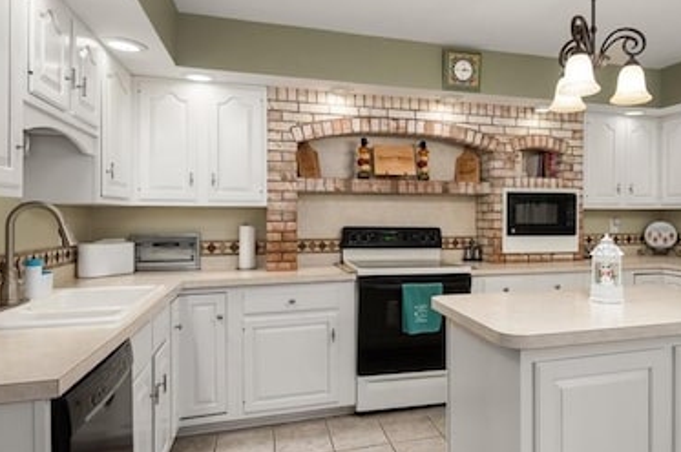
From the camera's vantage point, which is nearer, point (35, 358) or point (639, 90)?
point (35, 358)

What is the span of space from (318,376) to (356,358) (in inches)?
10.3

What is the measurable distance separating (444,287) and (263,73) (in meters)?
1.81

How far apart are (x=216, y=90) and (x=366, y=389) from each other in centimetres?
221

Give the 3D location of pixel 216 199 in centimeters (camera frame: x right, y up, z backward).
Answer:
(-79, 18, -332)

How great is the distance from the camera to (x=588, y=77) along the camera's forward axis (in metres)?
1.65

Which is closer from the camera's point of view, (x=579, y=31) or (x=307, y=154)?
(x=579, y=31)

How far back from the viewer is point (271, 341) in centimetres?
302

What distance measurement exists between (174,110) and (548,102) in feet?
8.89

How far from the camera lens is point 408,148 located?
3576mm

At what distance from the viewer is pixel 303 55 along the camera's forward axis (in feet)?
10.3

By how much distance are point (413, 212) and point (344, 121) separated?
2.98ft

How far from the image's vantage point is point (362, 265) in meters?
3.45

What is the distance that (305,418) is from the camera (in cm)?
312

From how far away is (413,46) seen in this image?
3.27m

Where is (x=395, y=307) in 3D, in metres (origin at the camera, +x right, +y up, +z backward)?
(0.38, -0.53, -3.05)

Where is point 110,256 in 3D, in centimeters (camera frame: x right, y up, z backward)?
(-134, -18, -311)

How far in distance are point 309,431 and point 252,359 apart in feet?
1.82

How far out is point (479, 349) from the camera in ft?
5.38

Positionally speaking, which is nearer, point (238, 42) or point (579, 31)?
point (579, 31)

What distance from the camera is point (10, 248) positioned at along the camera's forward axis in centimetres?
209

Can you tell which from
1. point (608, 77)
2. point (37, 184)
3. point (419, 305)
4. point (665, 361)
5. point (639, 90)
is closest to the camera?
point (665, 361)

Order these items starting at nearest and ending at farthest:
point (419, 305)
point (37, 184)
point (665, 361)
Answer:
1. point (665, 361)
2. point (37, 184)
3. point (419, 305)
